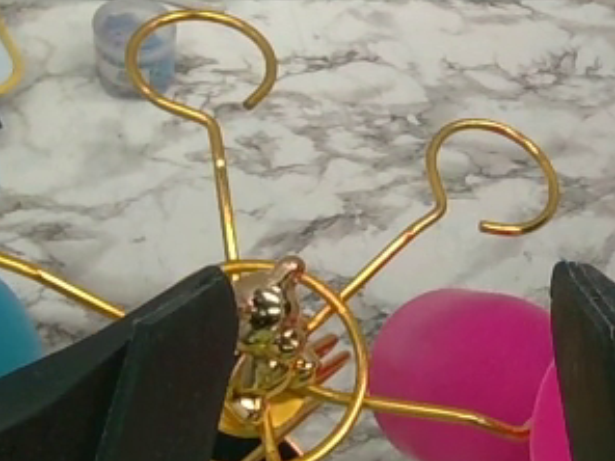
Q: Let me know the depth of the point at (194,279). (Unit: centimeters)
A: It's about 13.7 cm away.
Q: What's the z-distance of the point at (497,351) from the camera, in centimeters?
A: Roughly 25.3 cm.
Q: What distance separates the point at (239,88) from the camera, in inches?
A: Maybe 26.4 in.
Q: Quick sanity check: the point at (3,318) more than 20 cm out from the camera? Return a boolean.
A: true
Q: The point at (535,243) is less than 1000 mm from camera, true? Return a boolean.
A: true
